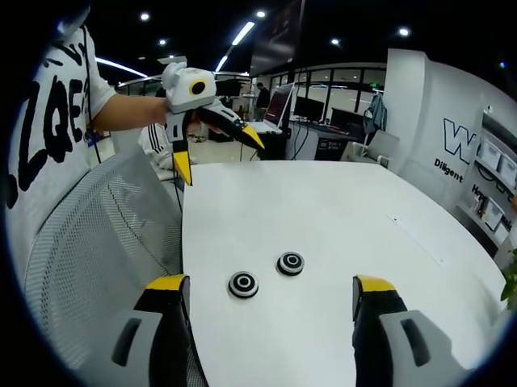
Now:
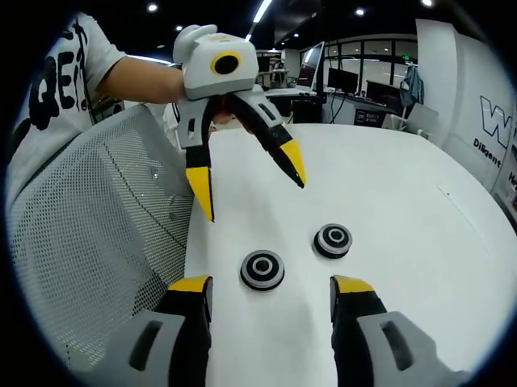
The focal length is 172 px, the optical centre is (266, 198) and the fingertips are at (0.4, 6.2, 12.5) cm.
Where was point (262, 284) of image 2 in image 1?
[244, 293]
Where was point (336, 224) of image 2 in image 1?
[293, 252]
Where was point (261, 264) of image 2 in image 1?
[243, 280]
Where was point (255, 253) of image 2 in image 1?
[238, 273]
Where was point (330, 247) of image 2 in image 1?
[289, 268]
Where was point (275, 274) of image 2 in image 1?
[253, 287]
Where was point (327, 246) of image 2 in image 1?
[286, 267]
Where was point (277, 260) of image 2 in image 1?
[253, 277]
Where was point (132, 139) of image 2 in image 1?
[130, 178]
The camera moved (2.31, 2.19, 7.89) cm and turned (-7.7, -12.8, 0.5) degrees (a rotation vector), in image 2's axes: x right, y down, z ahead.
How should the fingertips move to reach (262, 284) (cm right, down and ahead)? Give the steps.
In image 1: (244, 293)
Lens distortion: too large to triangulate
Depth ≈ 14.1 cm
Right of the camera ≈ -0.4 cm
Down from the camera ≈ 7.8 cm
Offset = (right, down, depth) − fingertips = (-0.4, 7.8, 14.1) − (0.4, 6.2, 12.5) = (-0.8, 1.6, 1.6) cm
Between the fingers? no
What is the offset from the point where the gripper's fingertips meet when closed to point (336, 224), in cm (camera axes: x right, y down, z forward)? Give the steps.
In image 1: (293, 252)
Lens distortion: small
Corrected for the turn = (293, 252) rotated by (7.7, 12.8, -0.5) degrees = (333, 230)
Parallax in y = 230 − 224 = 6 px, too small to triangulate
Depth ≈ 19.2 cm
Right of the camera ≈ 8.3 cm
Down from the camera ≈ 3.1 cm
Offset = (right, down, depth) − fingertips = (8.3, 3.1, 19.2) − (0.4, 6.2, 12.5) = (7.9, -3.1, 6.7) cm
Between the fingers? no
